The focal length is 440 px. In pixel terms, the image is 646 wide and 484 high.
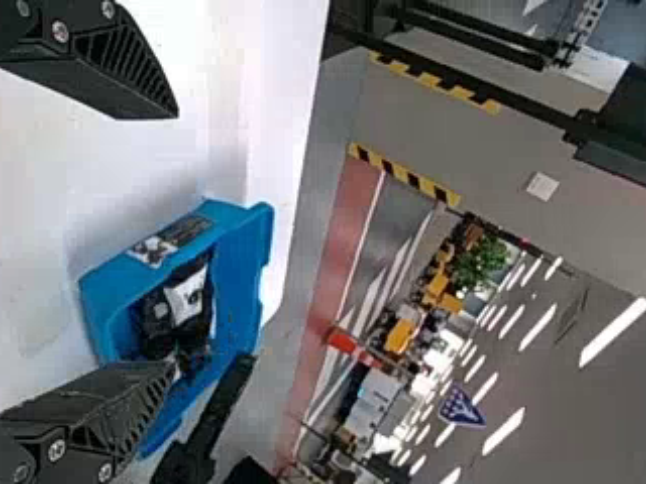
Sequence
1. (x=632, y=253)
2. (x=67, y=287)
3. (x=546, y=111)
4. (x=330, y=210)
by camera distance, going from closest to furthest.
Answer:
(x=67, y=287) → (x=546, y=111) → (x=632, y=253) → (x=330, y=210)

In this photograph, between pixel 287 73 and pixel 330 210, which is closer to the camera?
pixel 287 73

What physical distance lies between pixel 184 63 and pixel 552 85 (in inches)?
100.18

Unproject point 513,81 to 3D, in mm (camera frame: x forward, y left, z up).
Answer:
(2349, -1044, 880)

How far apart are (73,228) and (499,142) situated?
2.28m

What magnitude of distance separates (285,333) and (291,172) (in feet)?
10.61

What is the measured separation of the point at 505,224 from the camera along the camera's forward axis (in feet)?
8.19

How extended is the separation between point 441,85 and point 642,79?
110.7cm

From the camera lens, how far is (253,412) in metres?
4.15

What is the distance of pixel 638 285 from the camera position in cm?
223.9

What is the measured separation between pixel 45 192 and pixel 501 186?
2391 mm

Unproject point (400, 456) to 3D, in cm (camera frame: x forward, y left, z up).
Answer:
(784.2, -140.7, -389.4)

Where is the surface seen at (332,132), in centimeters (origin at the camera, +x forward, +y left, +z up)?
(258.0, -5.5, 65.1)

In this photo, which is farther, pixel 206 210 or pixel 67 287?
pixel 206 210

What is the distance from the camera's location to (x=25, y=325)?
0.40 m

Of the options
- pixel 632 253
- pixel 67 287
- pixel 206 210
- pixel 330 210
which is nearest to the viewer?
pixel 67 287

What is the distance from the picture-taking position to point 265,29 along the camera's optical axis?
18.33 inches

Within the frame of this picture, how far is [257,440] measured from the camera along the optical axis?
4.82 meters

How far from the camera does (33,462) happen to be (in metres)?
0.12

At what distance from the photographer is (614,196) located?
6.887ft

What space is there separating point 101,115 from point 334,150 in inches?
95.79

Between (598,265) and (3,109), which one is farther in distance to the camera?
(598,265)

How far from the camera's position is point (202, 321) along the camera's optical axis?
57.3 cm
